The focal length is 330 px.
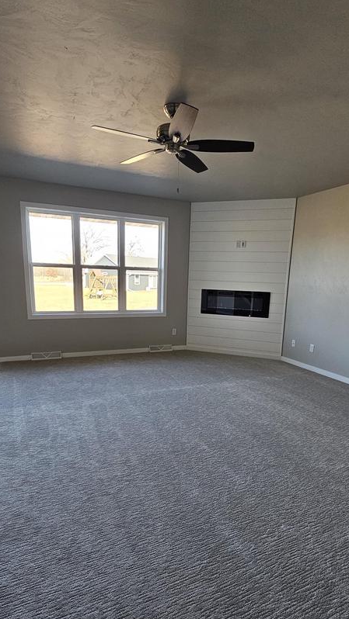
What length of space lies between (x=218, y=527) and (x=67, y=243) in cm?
476

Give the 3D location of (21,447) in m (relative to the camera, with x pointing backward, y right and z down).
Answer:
(-2.63, -1.25, 1.14)

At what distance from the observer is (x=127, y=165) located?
4226mm

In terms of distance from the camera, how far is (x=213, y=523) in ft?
5.93

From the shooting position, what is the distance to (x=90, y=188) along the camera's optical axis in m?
5.43

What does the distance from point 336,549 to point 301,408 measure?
2.00 meters

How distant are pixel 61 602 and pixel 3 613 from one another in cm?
23

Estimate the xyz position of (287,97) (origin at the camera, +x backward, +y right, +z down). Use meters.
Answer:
(-2.58, 0.83, -1.53)

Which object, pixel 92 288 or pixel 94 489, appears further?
pixel 92 288

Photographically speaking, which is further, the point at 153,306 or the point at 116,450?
the point at 153,306

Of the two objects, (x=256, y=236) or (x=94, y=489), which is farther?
(x=256, y=236)

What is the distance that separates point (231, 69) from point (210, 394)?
3045 mm

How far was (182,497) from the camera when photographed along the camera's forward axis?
204cm

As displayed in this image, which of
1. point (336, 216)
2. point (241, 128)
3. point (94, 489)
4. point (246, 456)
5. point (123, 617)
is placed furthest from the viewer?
point (336, 216)

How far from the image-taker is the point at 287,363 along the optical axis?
18.2 ft

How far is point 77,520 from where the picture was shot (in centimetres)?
184

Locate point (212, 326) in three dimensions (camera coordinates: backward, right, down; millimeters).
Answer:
(-6216, 720, 362)

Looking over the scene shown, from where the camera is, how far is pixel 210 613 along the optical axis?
129 cm

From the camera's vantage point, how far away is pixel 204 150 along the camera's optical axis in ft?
9.42

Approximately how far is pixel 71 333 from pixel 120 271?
1338mm

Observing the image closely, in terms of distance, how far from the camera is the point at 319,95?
254 cm

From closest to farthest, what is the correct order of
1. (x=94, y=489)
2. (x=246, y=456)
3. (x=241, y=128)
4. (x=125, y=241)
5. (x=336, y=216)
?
(x=94, y=489)
(x=246, y=456)
(x=241, y=128)
(x=336, y=216)
(x=125, y=241)

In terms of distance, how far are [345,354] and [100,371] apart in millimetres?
3515
